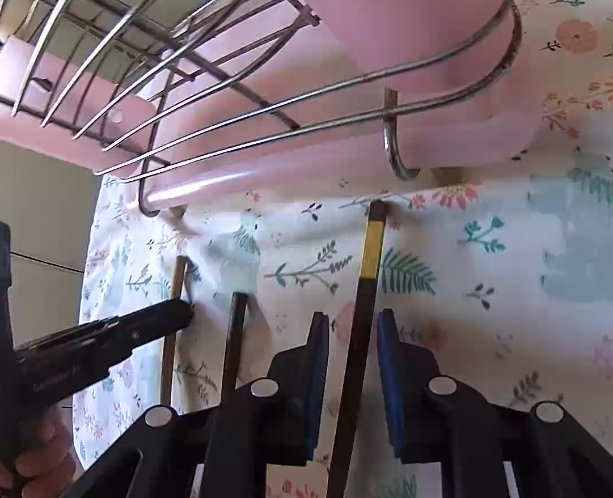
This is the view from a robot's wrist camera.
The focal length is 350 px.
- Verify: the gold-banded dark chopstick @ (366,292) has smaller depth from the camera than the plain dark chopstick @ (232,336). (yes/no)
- Yes.
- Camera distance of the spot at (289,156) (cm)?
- That's 13.9 cm.
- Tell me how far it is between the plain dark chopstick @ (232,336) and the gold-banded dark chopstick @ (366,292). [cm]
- It comes to 7.7 cm.
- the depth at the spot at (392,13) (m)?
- Roughly 0.067 m.
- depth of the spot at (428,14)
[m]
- The spot at (428,14) sits about 0.064 m away.
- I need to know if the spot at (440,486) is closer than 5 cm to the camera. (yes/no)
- No.
